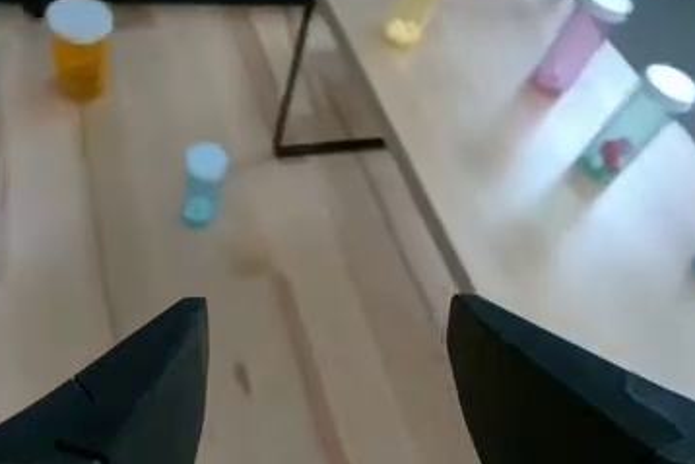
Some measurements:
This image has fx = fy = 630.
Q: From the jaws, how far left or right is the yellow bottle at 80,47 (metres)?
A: Left by 0.157 metres.
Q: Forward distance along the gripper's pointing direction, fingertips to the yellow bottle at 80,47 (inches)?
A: 14.6 inches.
